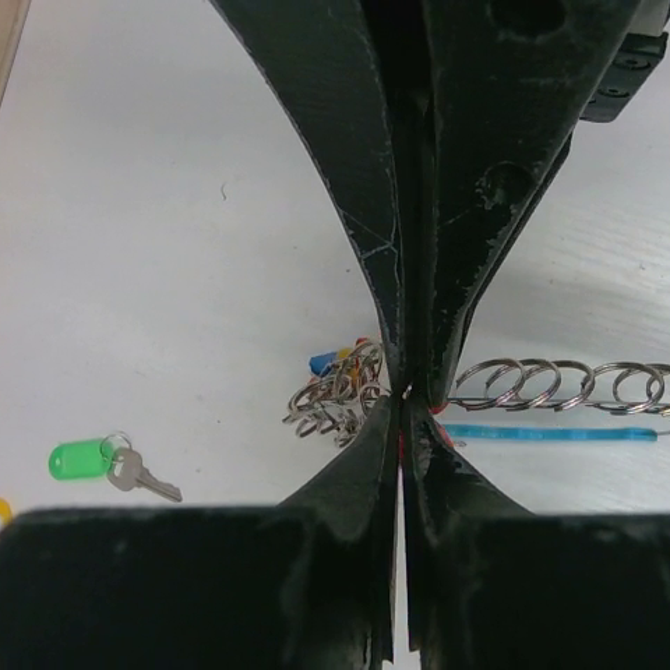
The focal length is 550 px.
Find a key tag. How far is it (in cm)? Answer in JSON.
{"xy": [85, 459], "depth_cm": 33.3}
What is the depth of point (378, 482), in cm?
8.7
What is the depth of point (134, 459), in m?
0.330
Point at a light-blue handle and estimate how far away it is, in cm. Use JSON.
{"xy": [471, 432], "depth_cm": 28.8}
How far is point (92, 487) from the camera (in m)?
0.337
